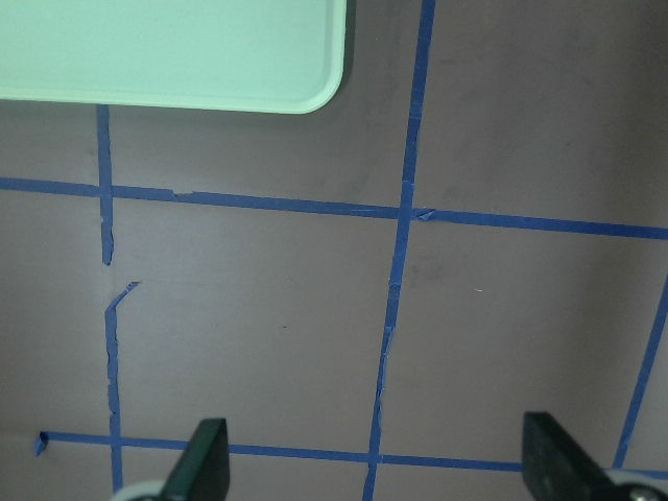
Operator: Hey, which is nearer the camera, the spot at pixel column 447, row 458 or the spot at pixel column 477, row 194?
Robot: the spot at pixel column 477, row 194
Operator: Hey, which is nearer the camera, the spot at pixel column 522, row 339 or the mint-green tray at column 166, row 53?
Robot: the mint-green tray at column 166, row 53
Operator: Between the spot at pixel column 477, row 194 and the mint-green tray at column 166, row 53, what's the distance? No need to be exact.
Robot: ~265 millimetres
